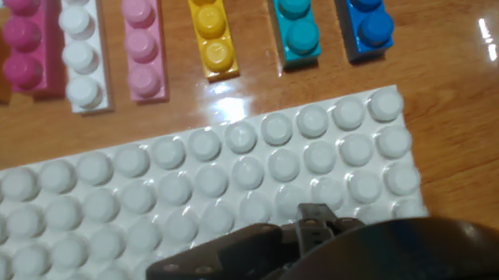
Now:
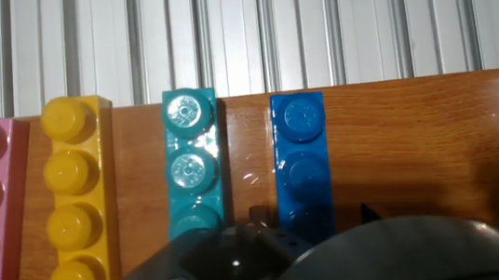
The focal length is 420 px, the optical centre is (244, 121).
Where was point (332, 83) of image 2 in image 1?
out of view
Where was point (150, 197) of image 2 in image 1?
[249, 11]
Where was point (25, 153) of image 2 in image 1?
out of view
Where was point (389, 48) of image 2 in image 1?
out of view
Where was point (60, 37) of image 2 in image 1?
out of view
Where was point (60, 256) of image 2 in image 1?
[202, 45]
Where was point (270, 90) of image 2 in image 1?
out of view
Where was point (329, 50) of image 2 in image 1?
out of view
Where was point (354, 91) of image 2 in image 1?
out of view
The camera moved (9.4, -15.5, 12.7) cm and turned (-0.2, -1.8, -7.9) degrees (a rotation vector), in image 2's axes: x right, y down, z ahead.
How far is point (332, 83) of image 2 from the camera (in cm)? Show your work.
Match in image 1: out of view, so can't triangulate
Depth by eye ~ 28.5 cm
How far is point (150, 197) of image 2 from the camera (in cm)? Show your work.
Match in image 1: (249, 11)
Lens distortion: small
Corrected for the turn = (249, 11) rotated by (0.2, 1.8, 7.9) degrees = (277, 12)
Parallax in y = 12 - 197 = -185 px
Pixels from centre = 12 - 121 = -109 px
Depth = (focal length * move down - pixels from centre * move ahead) / parallax = (420 * (-15.5) - (-109) * 12.7) / (-185) = (-6510 - (-1384.3)) / (-185) = -5125.7 / (-185) = 27.7 cm
